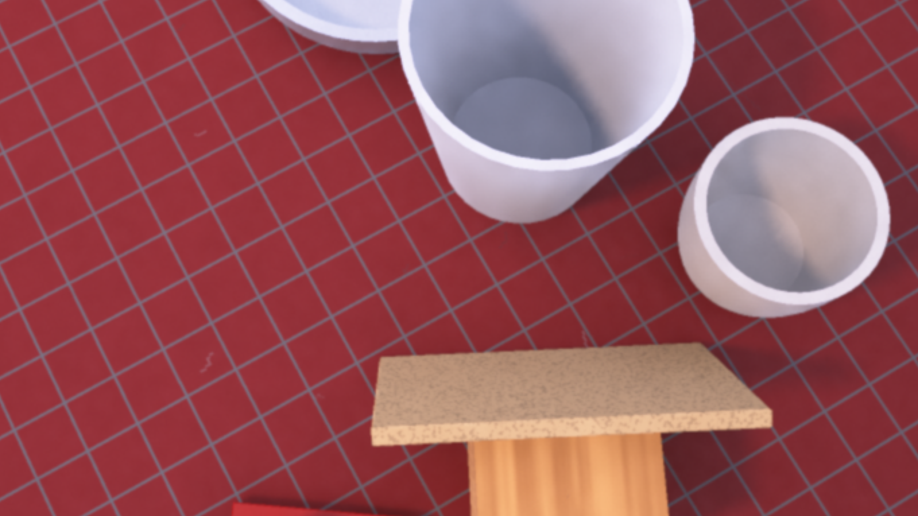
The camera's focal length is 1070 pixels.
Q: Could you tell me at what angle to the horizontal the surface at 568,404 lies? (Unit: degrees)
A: approximately 66°
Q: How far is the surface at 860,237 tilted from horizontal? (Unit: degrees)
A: approximately 88°
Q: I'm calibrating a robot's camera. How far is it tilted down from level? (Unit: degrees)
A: approximately 76°
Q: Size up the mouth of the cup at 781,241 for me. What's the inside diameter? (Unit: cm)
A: approximately 5.5 centimetres
